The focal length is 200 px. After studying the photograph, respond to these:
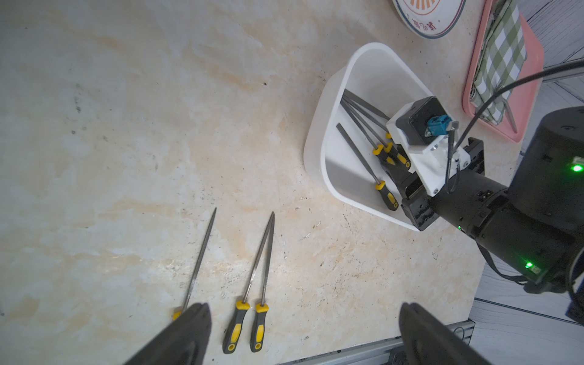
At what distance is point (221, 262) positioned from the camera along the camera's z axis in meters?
0.241

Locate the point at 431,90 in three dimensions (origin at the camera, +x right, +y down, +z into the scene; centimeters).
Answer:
(23.9, -16.5, 36.2)

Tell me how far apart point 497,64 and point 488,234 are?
44.2cm

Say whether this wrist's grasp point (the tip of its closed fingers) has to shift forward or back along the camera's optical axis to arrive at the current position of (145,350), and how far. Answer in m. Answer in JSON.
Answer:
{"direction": "back", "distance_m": 0.030}

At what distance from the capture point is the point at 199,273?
23.1 cm

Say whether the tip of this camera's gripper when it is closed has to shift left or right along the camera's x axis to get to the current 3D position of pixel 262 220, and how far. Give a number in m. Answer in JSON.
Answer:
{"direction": "left", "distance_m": 0.043}

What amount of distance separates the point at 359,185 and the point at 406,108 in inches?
5.26

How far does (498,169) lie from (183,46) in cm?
72.9

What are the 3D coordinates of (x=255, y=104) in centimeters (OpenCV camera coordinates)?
(-4.6, -9.0, 22.9)

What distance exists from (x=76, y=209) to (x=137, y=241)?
0.170 feet

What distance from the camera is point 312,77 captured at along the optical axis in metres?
0.254

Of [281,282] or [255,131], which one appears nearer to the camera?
[255,131]

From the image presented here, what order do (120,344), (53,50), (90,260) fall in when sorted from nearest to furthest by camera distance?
1. (53,50)
2. (90,260)
3. (120,344)

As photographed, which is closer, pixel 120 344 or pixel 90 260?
pixel 90 260

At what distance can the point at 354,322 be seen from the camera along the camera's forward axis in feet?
1.216

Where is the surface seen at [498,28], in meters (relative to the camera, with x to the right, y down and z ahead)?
(0.383, -0.288, 0.387)

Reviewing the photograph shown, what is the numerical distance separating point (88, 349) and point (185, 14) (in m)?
0.310

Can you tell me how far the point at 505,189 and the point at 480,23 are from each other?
0.403 m

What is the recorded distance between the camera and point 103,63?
0.168 metres

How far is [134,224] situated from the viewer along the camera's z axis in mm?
196

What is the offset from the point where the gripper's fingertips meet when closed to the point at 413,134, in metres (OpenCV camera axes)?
(0.110, -0.099, 0.098)

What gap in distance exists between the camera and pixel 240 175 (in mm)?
234

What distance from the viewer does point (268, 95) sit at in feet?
0.765

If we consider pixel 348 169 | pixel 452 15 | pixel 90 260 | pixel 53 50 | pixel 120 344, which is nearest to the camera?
pixel 53 50

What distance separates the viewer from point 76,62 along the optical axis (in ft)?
0.528

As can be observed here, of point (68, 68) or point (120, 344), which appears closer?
point (68, 68)

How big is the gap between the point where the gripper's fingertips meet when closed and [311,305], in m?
0.250
